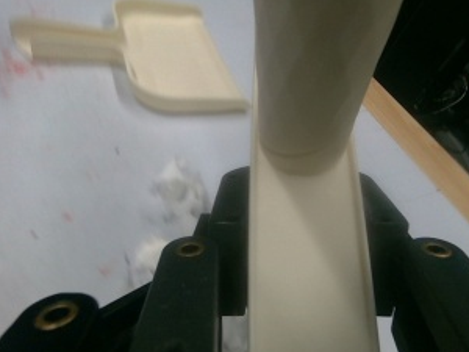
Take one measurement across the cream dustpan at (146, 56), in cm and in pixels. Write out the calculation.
True size ~ 17.2 cm
Opposite edges: (28, 56), (218, 56)
Size in pixels = 218 - 28 = 190 px
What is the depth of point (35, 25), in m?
0.307
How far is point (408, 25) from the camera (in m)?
1.285
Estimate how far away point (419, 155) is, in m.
0.390
